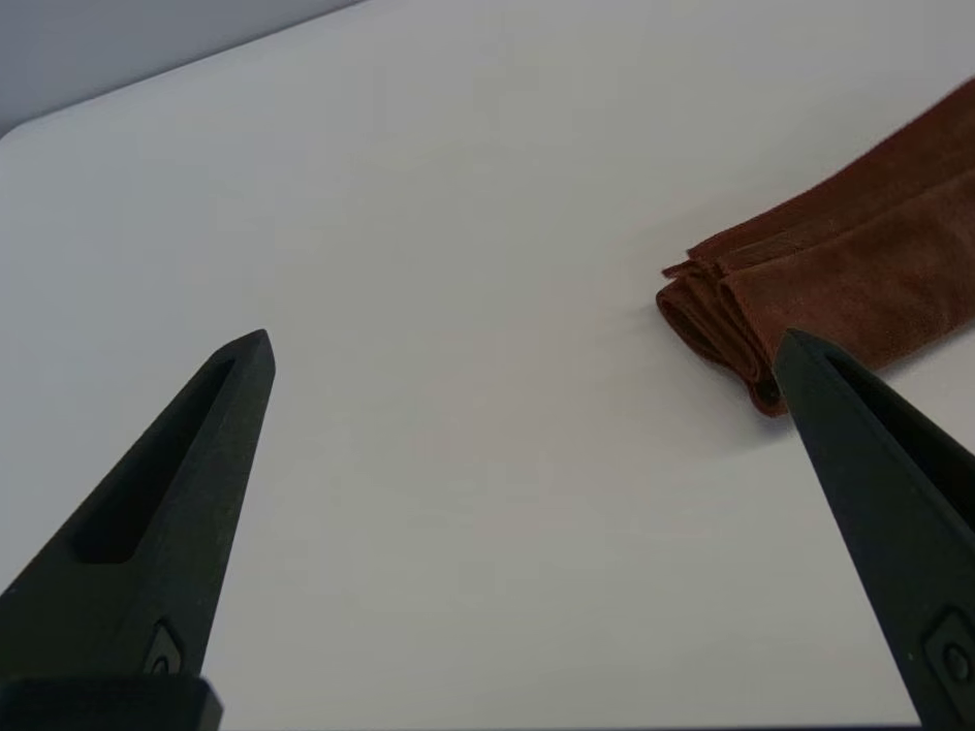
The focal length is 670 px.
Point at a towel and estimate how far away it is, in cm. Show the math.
Position in the image: (895, 247)
Opposite edges: (857, 159), (960, 329)
Size in the image = √((960 − 857)² + (329 − 159)²) = 199 px
Physical size ≈ 8.7 cm
Depth = focal length × physical size ÷ size in the image = 670 × 8.7 ÷ 199 = 29.3 cm
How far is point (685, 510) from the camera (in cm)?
28.2
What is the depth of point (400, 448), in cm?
32.4
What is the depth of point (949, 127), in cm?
28.8
